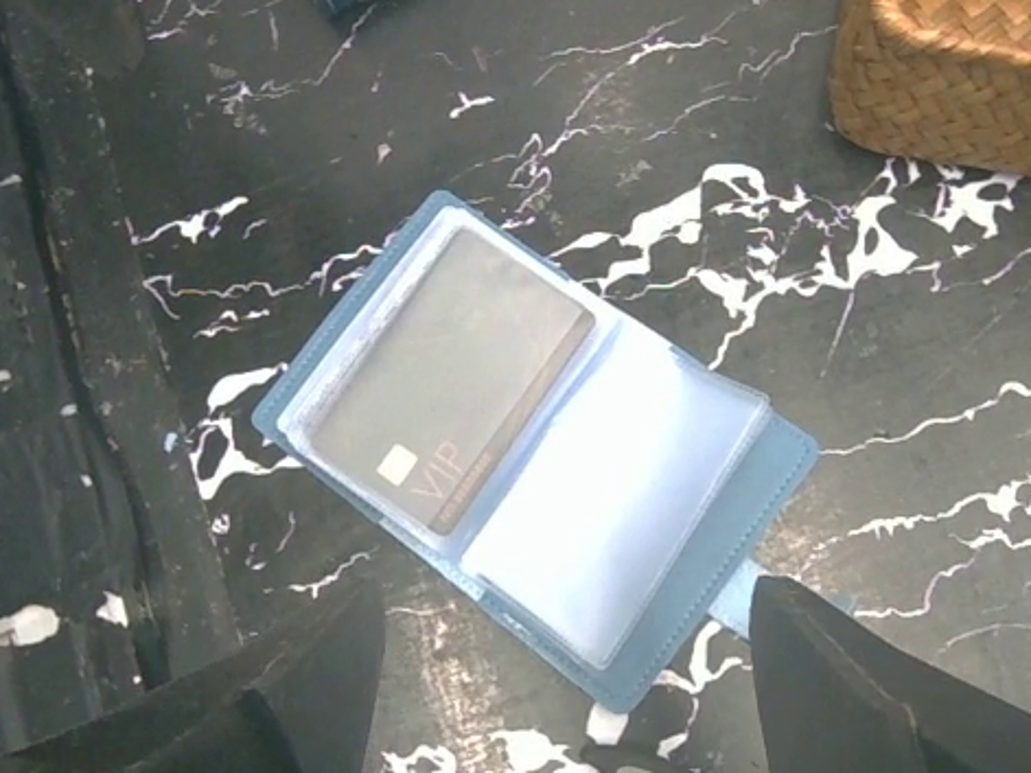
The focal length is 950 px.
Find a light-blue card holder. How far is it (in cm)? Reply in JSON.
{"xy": [598, 546], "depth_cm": 28.6}
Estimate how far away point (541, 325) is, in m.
0.30
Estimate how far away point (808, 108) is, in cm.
32.1
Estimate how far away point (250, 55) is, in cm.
34.9
